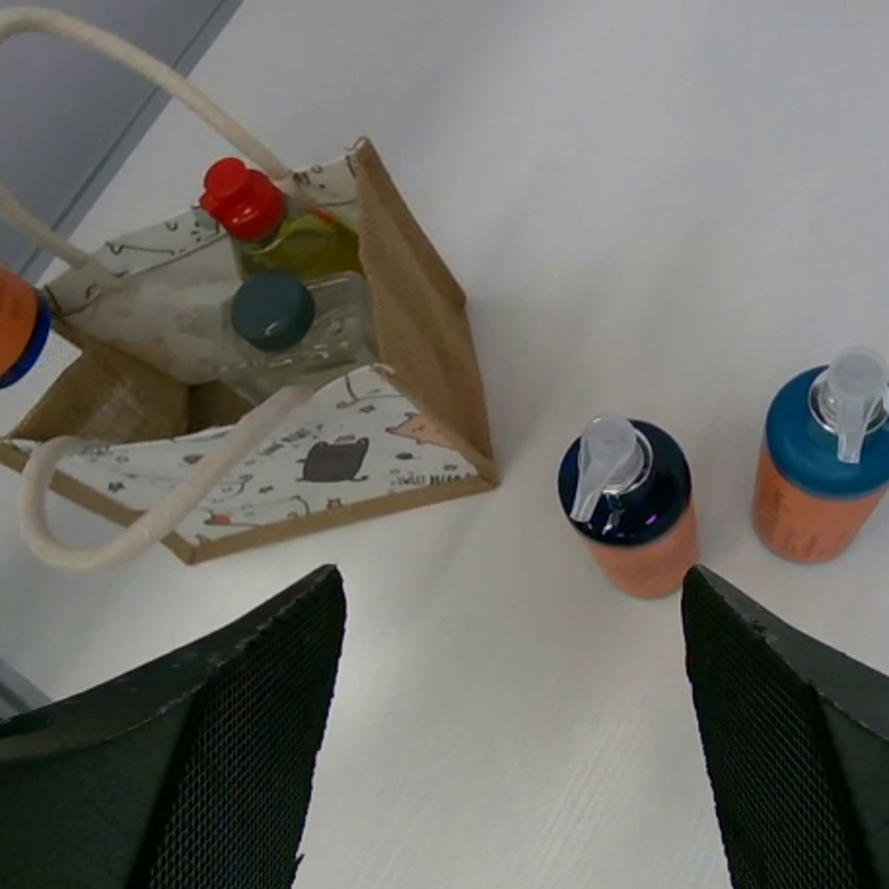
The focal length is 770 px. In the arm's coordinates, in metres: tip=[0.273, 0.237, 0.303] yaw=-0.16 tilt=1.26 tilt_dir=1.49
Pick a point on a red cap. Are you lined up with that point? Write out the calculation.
Red cap: at (242, 199)
Spot straight below the gripper: (634, 705)
Error right in the image ≈ -0.142 m
Error up in the image ≈ 0.193 m
Image right, in the arm's axes = (cos(yaw), sin(yaw)) = (cos(-0.16), sin(-0.16)) = (0.987, -0.159)
Image up, in the arm's axes = (-sin(yaw), cos(yaw)) = (0.159, 0.987)
Move = error right × image right + error up × image up = -0.142 × (0.987, -0.159) + 0.193 × (0.159, 0.987) = (-0.109, 0.213) m
Goal = tip + move = (0.273, 0.237) + (-0.109, 0.213) = (0.164, 0.450) m
Length of the move = √((-0.109)² + 0.213²) = 0.239 m
Lined up (within 0.02 m)? 0.239 ≥ 0.02, so no
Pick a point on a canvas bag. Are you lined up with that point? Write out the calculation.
Canvas bag: at (376, 446)
Spot straight below the gripper: (634, 705)
Error right in the image ≈ -0.131 m
Error up in the image ≈ 0.134 m
Image right, in the arm's axes = (cos(yaw), sin(yaw)) = (cos(-0.16), sin(-0.16)) = (0.987, -0.159)
Image up, in the arm's axes = (-sin(yaw), cos(yaw)) = (0.159, 0.987)
Move = error right × image right + error up × image up = -0.131 × (0.987, -0.159) + 0.134 × (0.159, 0.987) = (-0.108, 0.153) m
Goal = tip + move = (0.273, 0.237) + (-0.108, 0.153) = (0.165, 0.390) m
Length of the move = √((-0.108)² + 0.153²) = 0.187 m
Lined up (within 0.02 m)? 0.187 ≥ 0.02, so no
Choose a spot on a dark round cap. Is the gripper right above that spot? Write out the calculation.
Dark round cap: at (271, 306)
Spot straight below the gripper: (634, 705)
Error right in the image ≈ -0.134 m
Error up in the image ≈ 0.151 m
Image right, in the arm's axes = (cos(yaw), sin(yaw)) = (cos(-0.16), sin(-0.16)) = (0.987, -0.159)
Image up, in the arm's axes = (-sin(yaw), cos(yaw)) = (0.159, 0.987)
Move = error right × image right + error up × image up = -0.134 × (0.987, -0.159) + 0.151 × (0.159, 0.987) = (-0.108, 0.170) m
Goal = tip + move = (0.273, 0.237) + (-0.108, 0.170) = (0.165, 0.407) m
Length of the move = √((-0.108)² + 0.170²) = 0.201 m
Lined up (within 0.02 m)? 0.201 ≥ 0.02, so no
